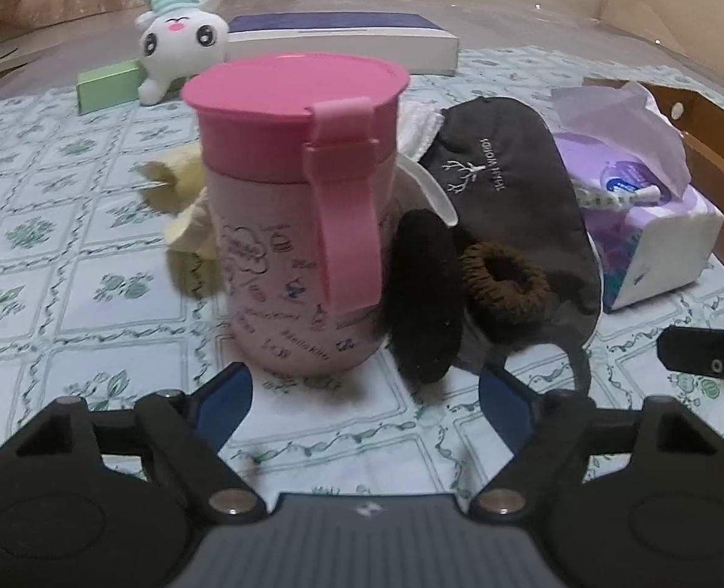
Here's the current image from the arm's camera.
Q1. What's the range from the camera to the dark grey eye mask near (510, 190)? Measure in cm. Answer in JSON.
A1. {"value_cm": 25.3}

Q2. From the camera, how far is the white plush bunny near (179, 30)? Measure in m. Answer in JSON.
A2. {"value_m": 0.470}

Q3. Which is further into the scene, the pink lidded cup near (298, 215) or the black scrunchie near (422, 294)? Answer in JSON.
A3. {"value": "black scrunchie"}

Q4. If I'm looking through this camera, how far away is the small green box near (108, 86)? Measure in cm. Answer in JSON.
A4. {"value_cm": 50.7}

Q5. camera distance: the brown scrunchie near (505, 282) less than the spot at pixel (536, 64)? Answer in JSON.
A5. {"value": true}

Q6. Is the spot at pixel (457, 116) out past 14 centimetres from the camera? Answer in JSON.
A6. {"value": true}

